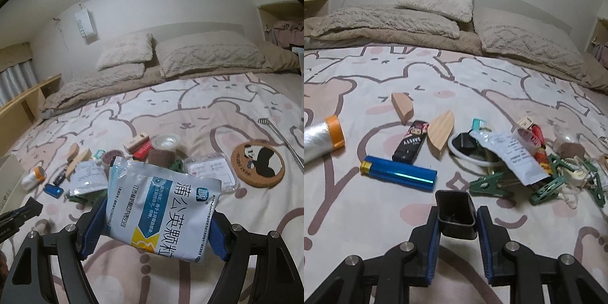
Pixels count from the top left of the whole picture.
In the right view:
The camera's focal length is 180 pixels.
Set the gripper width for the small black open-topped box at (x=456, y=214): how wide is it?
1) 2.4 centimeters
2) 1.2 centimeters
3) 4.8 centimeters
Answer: 1
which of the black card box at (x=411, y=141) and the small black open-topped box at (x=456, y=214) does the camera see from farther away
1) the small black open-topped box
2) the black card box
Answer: 2
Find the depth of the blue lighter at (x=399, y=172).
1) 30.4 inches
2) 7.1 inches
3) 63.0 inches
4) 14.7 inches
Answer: 2
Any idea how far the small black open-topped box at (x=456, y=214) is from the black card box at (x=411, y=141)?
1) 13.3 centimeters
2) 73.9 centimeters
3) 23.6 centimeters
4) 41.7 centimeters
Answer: 1
